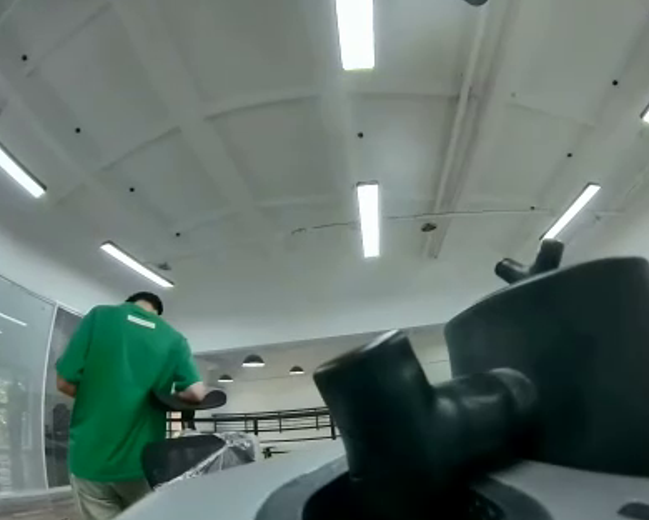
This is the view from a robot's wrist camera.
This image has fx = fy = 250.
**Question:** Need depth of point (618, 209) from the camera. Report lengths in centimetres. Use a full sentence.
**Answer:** In camera coordinates, point (618, 209) has a depth of 245 centimeters.

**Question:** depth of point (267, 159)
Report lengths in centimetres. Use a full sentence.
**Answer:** Point (267, 159) is at a depth of 308 centimeters.

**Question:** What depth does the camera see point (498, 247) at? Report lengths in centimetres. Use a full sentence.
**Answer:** The depth at point (498, 247) is 391 centimeters.

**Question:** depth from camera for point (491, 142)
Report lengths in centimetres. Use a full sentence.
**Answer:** The estimated depth of point (491, 142) from the camera is 235 centimeters.

